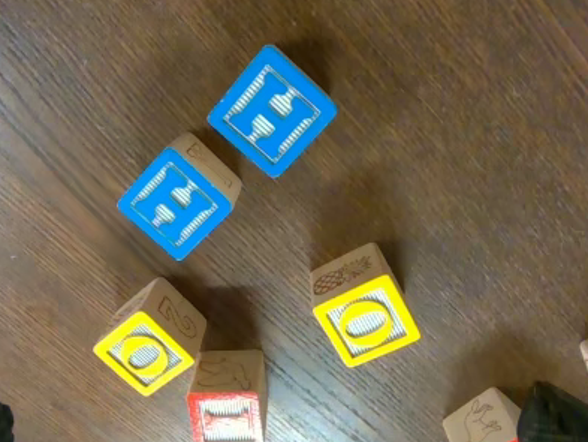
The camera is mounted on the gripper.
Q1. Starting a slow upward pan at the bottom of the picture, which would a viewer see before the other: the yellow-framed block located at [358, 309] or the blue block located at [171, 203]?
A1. The yellow-framed block

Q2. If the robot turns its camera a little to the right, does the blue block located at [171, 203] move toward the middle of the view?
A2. No

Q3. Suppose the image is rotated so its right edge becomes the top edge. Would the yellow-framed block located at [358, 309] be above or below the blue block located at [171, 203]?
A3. Above

